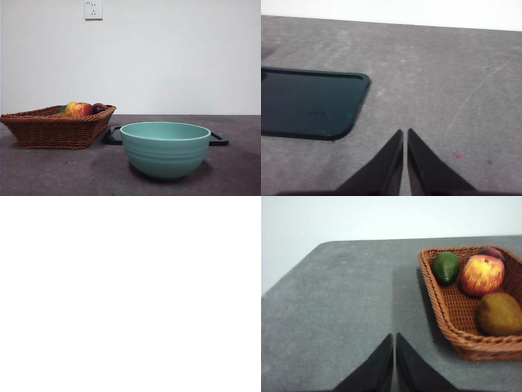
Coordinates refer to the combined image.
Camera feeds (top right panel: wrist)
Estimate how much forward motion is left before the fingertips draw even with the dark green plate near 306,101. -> About 19 centimeters
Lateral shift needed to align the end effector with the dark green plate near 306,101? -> 15 centimeters to the left
